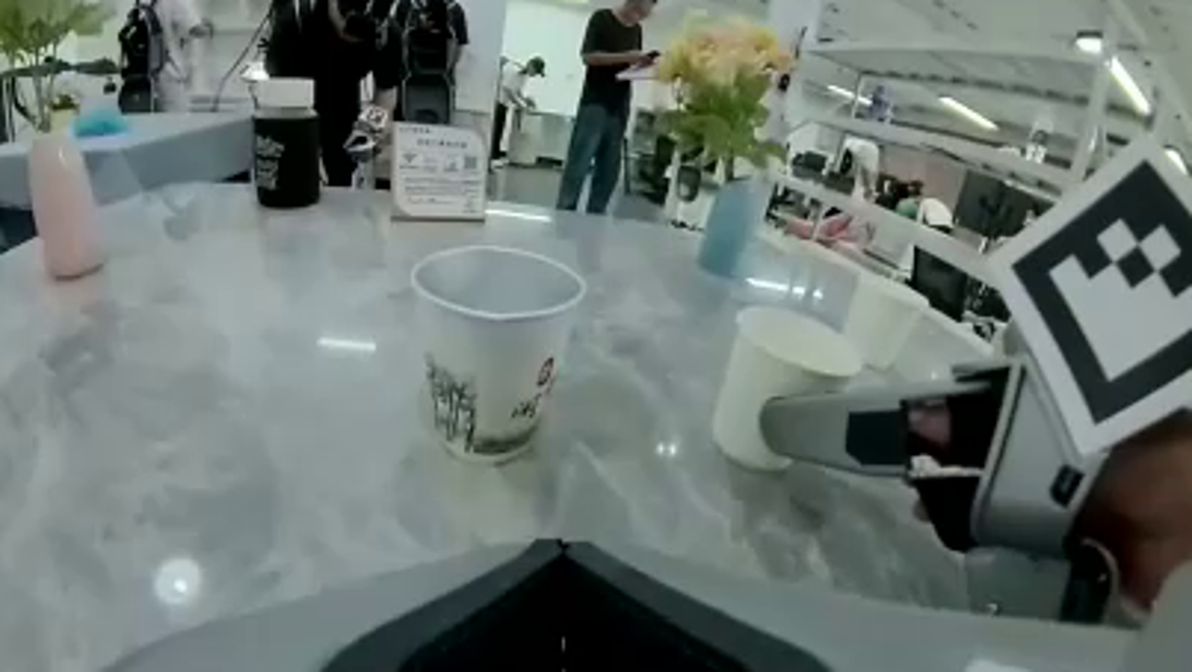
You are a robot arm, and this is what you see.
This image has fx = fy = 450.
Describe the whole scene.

Paper cups stand on a shiny grey table, along with vases, a dark bottle with a white cap and a small sign. A gripper with a black and white square marker reaches in from the right toward one of the cups. Behind the table, several people stand in a bright indoor workspace.

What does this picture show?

A gripper at a plain pale cup on a table, with a printed cup nearby and people in the background.

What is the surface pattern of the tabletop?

Grey marble-like veining

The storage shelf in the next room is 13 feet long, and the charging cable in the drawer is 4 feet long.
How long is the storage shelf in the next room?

The storage shelf is 13 feet long.

How long is the printed cup near 495,347 please? (in inches) Answer in JSON.

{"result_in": 3.9}

